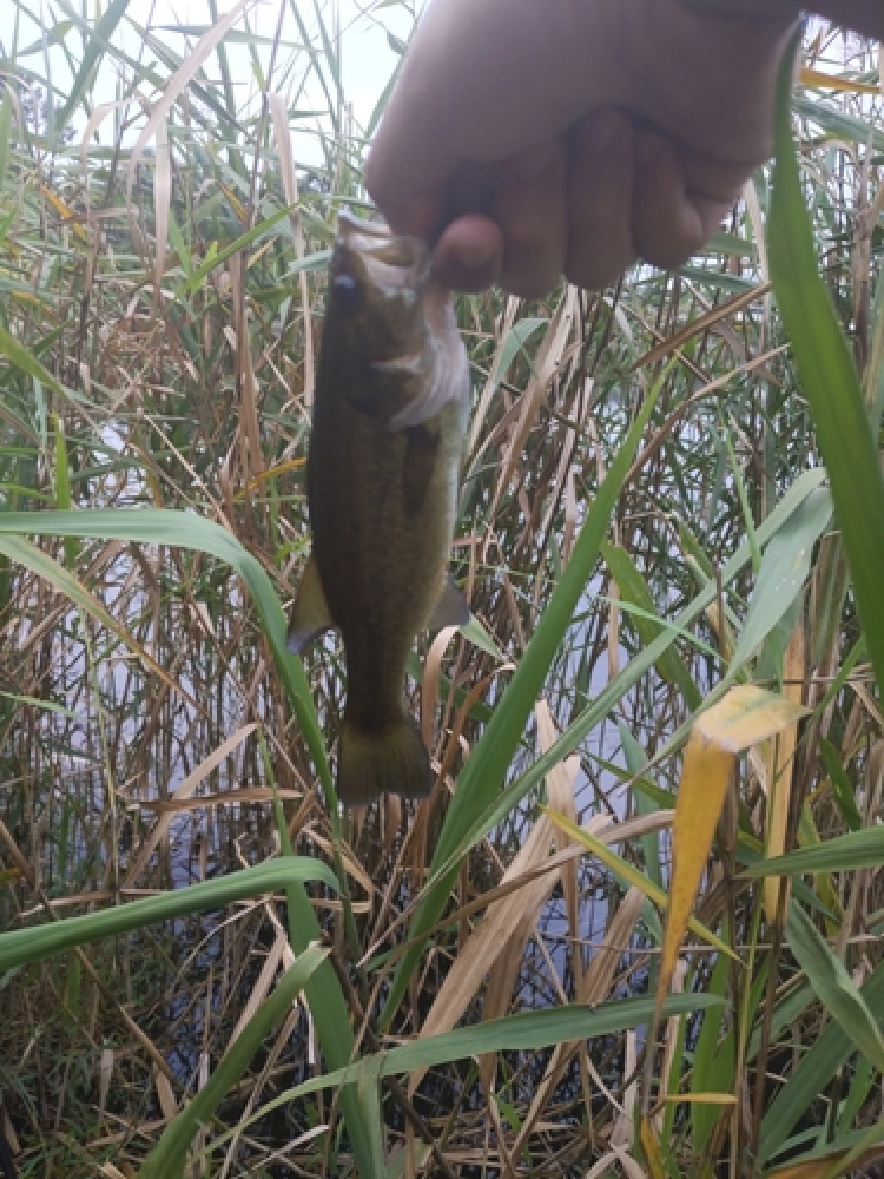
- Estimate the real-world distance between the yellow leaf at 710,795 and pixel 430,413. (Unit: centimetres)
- My estimate is 21.6 centimetres.
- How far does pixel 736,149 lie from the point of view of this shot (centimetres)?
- Close to 83.6 centimetres.
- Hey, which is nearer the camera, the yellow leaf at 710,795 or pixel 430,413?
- Should be the yellow leaf at 710,795.
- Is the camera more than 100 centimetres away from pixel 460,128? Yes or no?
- no
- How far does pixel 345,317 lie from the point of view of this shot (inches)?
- 29.1 inches or so.
